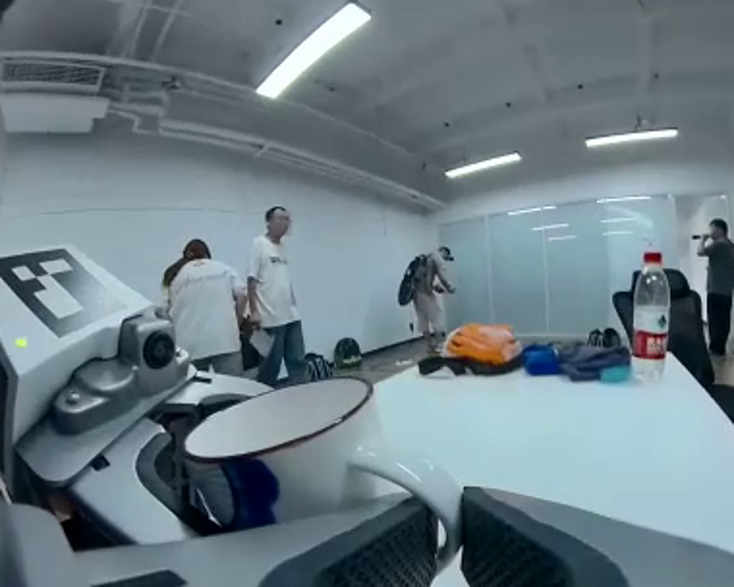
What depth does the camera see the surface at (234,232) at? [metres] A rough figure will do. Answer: 3.6 m
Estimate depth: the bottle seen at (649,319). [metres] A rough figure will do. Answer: 0.3 m
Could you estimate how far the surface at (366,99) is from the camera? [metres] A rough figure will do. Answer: 4.0 m
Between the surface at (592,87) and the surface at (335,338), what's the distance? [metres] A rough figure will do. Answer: 5.1 m
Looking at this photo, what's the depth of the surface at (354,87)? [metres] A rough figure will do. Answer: 3.7 m
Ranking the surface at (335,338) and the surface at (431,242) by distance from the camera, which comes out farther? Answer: the surface at (431,242)
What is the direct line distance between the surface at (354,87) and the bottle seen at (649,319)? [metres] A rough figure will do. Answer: 4.4 m
